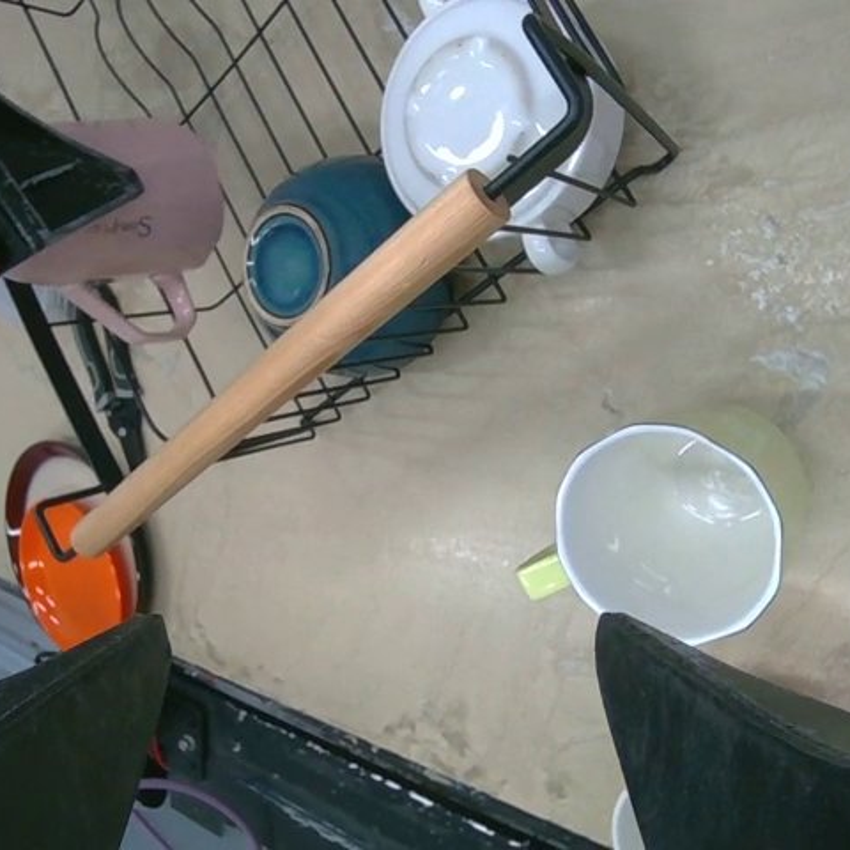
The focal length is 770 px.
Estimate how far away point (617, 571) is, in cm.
30.5
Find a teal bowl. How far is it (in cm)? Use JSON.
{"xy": [328, 216], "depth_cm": 37.7}
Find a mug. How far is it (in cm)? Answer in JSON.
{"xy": [475, 101], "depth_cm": 33.1}
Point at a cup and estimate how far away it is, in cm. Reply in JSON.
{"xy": [684, 496], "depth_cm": 37.8}
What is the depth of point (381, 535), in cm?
50.1
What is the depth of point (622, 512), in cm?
31.7
